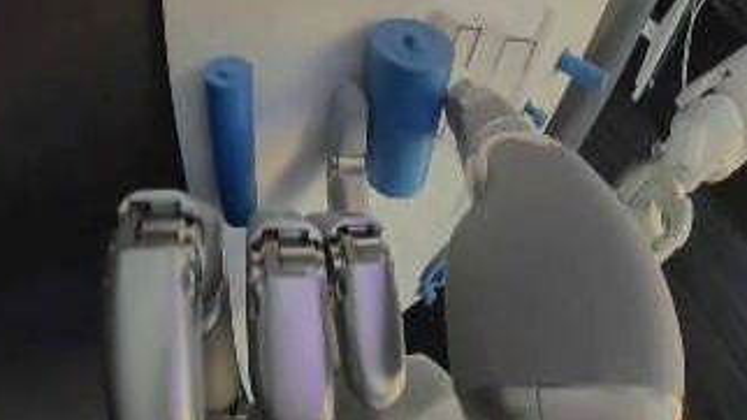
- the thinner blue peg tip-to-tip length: 48mm
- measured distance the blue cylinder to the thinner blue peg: 66mm
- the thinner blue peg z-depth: 85mm
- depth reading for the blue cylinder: 120mm
